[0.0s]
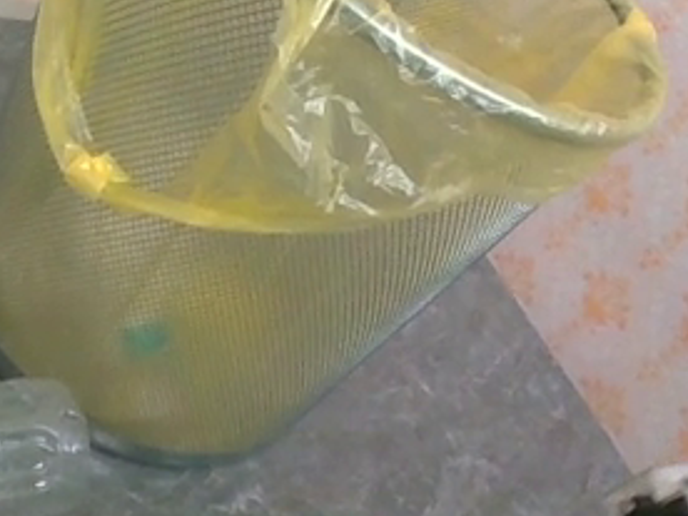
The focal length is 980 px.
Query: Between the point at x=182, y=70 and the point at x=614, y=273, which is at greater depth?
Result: the point at x=614, y=273
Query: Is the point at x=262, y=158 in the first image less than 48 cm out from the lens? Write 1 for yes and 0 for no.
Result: 1
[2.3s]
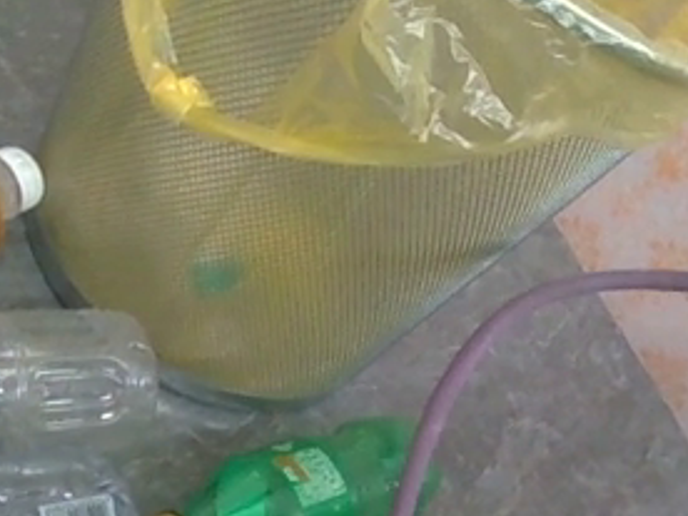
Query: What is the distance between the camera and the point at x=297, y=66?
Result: approx. 33.9 cm
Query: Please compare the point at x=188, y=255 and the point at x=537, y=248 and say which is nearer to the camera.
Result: the point at x=188, y=255
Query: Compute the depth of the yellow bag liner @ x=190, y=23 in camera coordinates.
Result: approx. 37.2 cm
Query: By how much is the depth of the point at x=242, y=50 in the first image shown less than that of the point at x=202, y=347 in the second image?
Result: 14.9 cm
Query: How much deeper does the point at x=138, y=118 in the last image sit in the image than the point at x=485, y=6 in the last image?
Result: approx. 10.5 cm
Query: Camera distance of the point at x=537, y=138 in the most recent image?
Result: approx. 34.5 cm
